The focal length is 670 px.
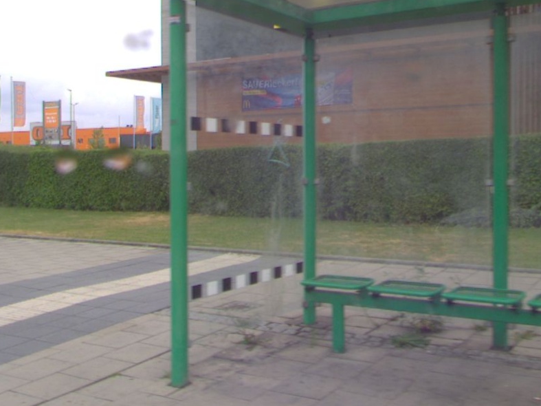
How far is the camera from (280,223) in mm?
12299

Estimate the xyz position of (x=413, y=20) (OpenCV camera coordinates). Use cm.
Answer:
(104, -127, 483)

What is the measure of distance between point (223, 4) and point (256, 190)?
9.10 m

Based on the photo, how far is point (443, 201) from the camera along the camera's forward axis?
11194mm

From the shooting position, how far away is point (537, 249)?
8.32m

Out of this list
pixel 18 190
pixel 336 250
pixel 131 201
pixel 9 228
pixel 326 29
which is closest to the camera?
pixel 326 29

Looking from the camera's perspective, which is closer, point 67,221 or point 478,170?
point 478,170

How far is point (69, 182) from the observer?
1683 cm

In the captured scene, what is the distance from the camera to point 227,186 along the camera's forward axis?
45.4 feet

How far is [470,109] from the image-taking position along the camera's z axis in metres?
17.0

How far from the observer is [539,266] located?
7.22 m

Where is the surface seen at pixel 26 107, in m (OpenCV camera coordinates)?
(-24.57, -9.29, 69.12)

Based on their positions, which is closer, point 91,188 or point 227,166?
point 227,166

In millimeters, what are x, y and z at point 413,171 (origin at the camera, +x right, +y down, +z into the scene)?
(2453, -526, 11426)

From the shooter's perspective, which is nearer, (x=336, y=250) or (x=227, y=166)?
(x=336, y=250)

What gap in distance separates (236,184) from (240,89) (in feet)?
26.8

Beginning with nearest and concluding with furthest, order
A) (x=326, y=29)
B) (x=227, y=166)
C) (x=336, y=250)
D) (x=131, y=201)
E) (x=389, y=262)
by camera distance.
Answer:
(x=326, y=29) → (x=389, y=262) → (x=336, y=250) → (x=227, y=166) → (x=131, y=201)

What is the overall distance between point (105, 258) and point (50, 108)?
203 ft

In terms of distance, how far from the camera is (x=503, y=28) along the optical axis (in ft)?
14.2

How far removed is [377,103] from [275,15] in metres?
14.1

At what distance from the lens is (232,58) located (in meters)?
20.0

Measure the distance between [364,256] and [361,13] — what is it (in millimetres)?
4038

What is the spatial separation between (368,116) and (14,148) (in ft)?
32.1
